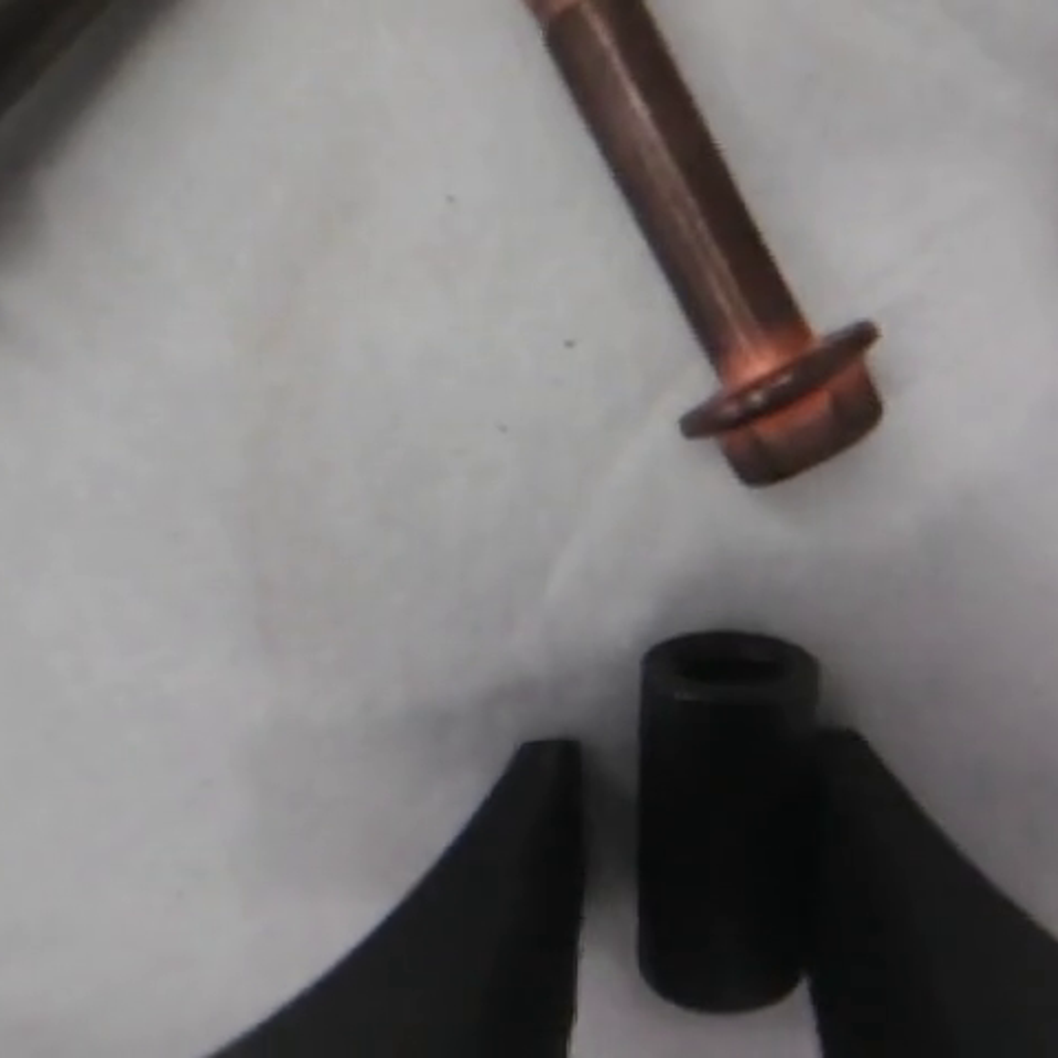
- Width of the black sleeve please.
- 0.017 m
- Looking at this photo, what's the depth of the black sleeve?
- 0.101 m
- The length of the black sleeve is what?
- 0.036 m
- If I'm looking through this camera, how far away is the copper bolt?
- 0.094 m
